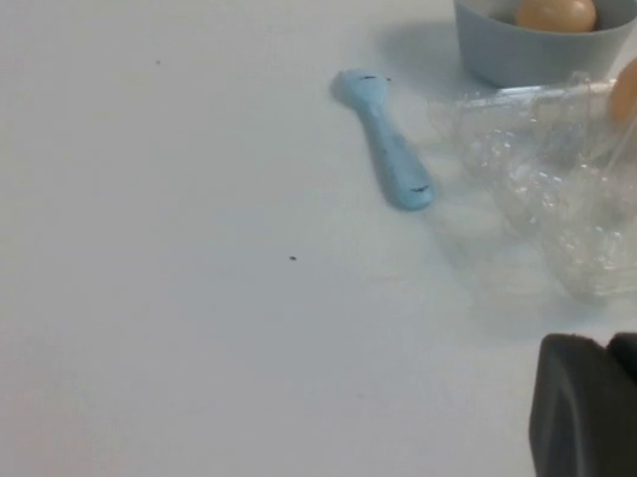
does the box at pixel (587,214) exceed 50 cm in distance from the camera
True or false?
false
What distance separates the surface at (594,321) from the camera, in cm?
It's roughly 32.6 cm from the lens.
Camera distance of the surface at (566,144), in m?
I'd say 0.422 m.
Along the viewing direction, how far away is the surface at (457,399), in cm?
Approximately 29.4 cm.
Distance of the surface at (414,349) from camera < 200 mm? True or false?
false
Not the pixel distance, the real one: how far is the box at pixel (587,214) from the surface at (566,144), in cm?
approx 5.9 cm
